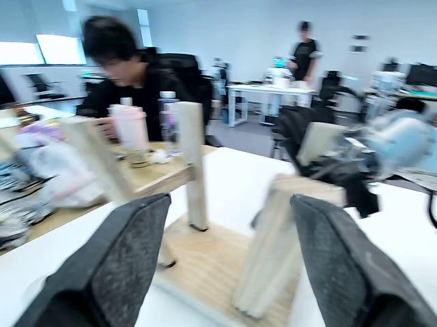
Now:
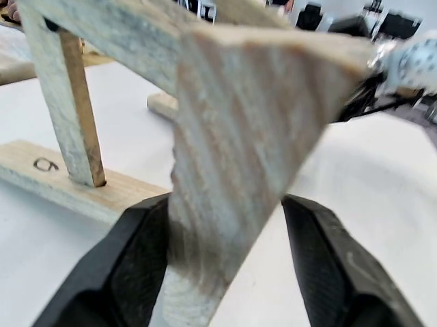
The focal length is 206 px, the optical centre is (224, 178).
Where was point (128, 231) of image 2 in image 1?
on the gripper
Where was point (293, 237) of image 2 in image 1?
on the gripper
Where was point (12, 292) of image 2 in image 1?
out of view
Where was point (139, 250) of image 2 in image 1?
on the gripper
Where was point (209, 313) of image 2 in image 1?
out of view
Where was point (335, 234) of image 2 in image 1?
on the gripper
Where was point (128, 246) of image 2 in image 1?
on the gripper
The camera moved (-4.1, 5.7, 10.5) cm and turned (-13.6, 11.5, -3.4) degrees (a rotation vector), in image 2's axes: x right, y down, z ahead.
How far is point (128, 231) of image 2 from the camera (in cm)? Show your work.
Match in image 1: it moves with the camera, so can't triangulate
Depth by eye ~ 6.1 cm
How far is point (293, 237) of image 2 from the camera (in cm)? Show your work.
Match in image 1: it moves with the camera, so can't triangulate
Depth by eye ~ 7.8 cm
